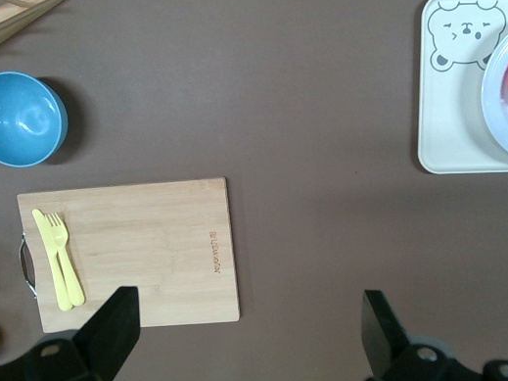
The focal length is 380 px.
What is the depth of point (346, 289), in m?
0.621
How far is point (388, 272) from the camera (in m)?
0.616
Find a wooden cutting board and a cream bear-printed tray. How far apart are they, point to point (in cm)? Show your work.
Wooden cutting board: at (158, 237), depth ≈ 59.6 cm
Cream bear-printed tray: at (464, 23), depth ≈ 55.5 cm
Difference in the image plane ≈ 56.4 cm
Depth difference = 59.6 - 55.5 = 4.1 cm
Straight-line distance = √(difference in the image plane² + depth difference²) = √(56.4² + 4.1²) = 56.5 cm
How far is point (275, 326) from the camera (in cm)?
63.2
